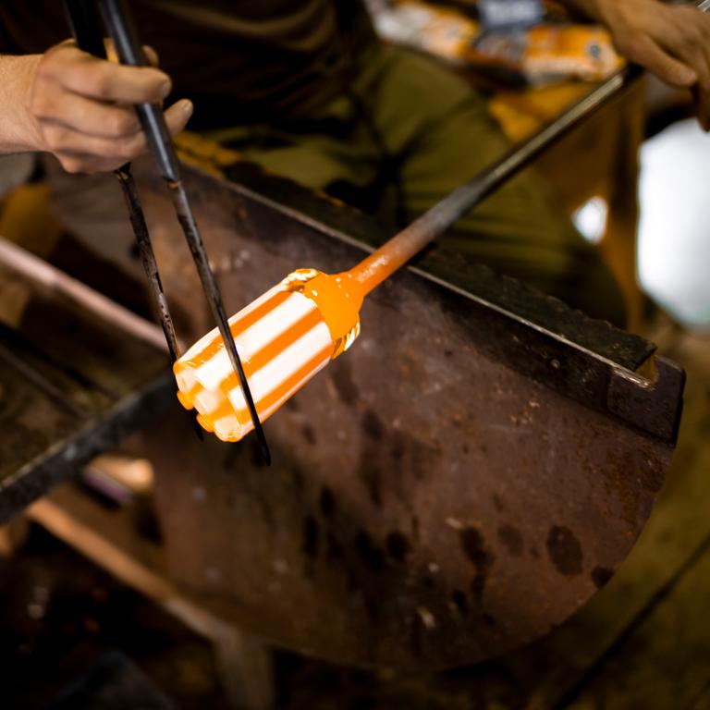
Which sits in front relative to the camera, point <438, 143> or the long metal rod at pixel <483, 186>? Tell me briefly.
The long metal rod at pixel <483, 186> is closer.

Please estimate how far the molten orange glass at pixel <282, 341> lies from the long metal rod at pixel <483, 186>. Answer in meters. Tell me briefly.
About 0.270 metres.

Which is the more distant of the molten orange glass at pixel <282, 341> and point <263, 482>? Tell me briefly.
Point <263, 482> is more distant.

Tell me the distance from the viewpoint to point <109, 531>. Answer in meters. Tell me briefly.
Roughly 1.383 metres.

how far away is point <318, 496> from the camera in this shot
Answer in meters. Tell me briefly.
I'd say 1.072 metres.

